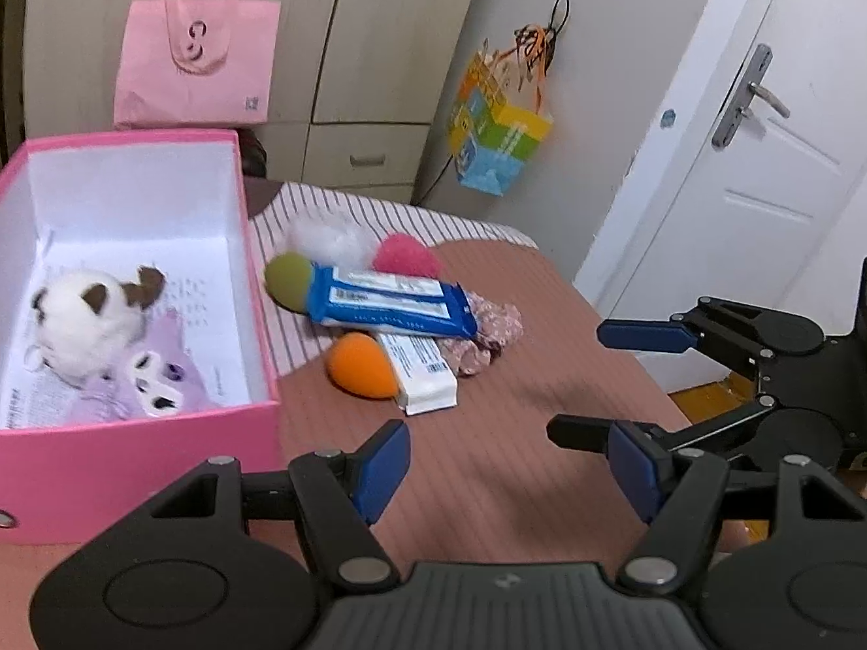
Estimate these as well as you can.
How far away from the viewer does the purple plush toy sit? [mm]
230 mm.
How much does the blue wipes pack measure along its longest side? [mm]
127 mm.
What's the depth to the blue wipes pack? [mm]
352 mm.
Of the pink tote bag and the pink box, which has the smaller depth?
The pink box.
